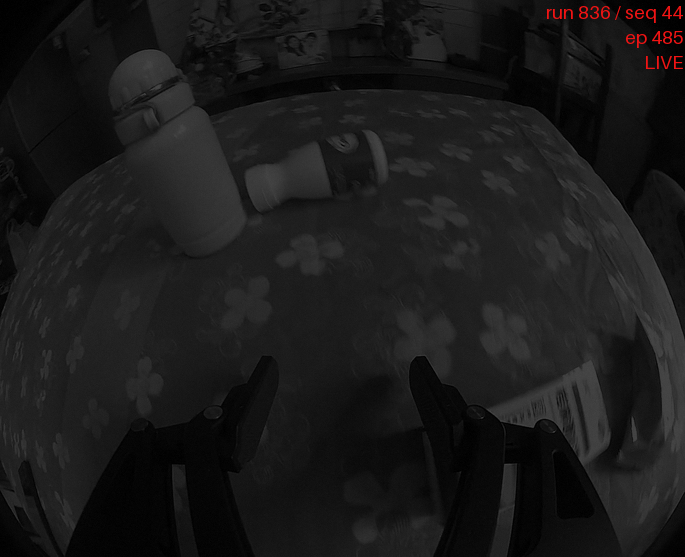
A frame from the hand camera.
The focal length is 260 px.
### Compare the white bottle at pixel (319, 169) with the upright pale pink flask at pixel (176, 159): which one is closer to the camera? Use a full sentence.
For the white bottle at pixel (319, 169) versus the upright pale pink flask at pixel (176, 159), closer to the camera is the upright pale pink flask.

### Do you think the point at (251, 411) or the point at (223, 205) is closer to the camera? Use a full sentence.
Between the point at (251, 411) and the point at (223, 205), the one closer to the camera is the point at (251, 411).

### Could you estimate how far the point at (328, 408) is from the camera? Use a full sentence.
From the viewpoint of this photo, the point at (328, 408) is 12.7 cm away.

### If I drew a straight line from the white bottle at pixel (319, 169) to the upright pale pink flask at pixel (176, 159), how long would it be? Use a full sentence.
The distance from the white bottle at pixel (319, 169) to the upright pale pink flask at pixel (176, 159) is 10.3 cm.

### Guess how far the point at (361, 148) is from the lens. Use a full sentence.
Measured from the camera, the point at (361, 148) is 17.4 cm away.

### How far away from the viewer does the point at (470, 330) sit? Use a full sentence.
The camera is separated from the point at (470, 330) by 14.1 cm.

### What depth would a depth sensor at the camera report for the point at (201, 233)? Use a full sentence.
Along the camera's viewing axis, the point at (201, 233) is 17.3 cm out.

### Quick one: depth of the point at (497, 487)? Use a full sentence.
Looking through the camera, the point at (497, 487) is about 4.2 cm away.

